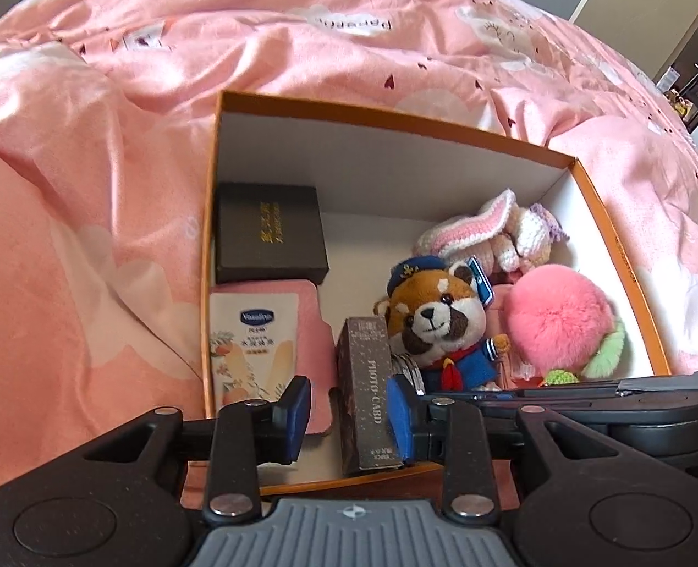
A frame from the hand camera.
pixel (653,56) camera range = 1.618m
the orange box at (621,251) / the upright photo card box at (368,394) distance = 0.229m
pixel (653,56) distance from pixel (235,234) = 2.622m
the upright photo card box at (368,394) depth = 0.215m
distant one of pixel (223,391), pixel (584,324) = pixel (584,324)
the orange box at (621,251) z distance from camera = 0.273m
